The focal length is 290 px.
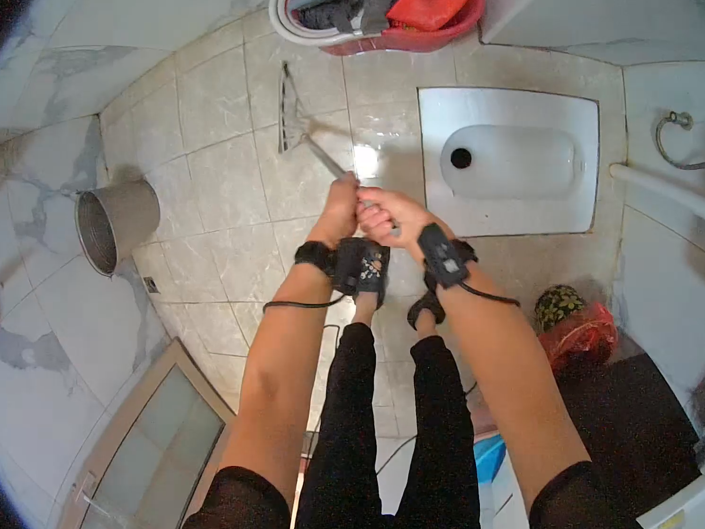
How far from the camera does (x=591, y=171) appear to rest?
634 millimetres

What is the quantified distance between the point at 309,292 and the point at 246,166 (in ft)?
2.12

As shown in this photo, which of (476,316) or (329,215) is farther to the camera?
(329,215)

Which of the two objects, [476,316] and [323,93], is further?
[323,93]

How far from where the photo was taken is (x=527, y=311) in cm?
86.3

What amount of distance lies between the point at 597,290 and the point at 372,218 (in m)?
0.91

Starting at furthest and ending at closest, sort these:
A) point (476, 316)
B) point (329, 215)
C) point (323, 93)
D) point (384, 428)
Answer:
point (384, 428) > point (323, 93) > point (329, 215) > point (476, 316)

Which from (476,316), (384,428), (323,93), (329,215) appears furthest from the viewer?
(384,428)

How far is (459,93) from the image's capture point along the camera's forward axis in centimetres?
65.2

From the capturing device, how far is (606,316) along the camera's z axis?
1.953 ft

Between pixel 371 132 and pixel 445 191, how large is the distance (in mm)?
268

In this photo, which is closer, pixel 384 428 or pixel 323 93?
pixel 323 93

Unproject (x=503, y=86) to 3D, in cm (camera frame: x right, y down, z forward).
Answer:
(39.3, -49.2, 60.8)

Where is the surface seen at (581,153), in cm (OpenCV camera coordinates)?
(67.3, -34.3, 62.9)

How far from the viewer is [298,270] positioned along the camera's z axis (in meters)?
0.38

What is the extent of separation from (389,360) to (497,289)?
488 mm

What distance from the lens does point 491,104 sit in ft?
2.13

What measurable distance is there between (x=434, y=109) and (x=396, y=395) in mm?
1090

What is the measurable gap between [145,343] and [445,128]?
149.6 centimetres

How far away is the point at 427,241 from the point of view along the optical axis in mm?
319

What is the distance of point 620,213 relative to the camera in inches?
25.19

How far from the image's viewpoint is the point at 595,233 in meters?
0.70

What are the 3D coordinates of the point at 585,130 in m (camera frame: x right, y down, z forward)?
(0.668, -0.404, 0.586)
